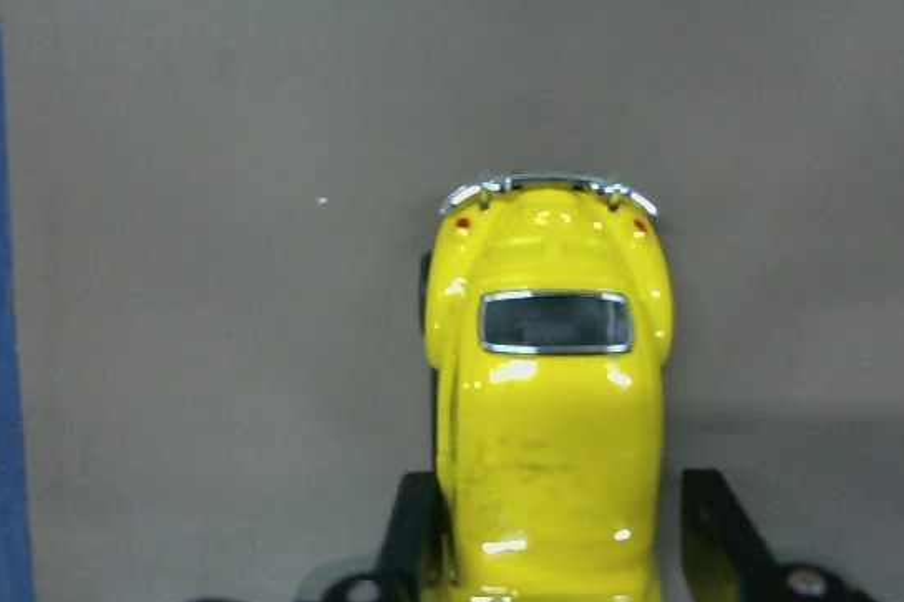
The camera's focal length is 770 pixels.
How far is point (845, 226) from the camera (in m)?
0.159
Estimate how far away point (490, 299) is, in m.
0.134
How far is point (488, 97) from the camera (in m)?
0.153
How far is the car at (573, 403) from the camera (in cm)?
13.9
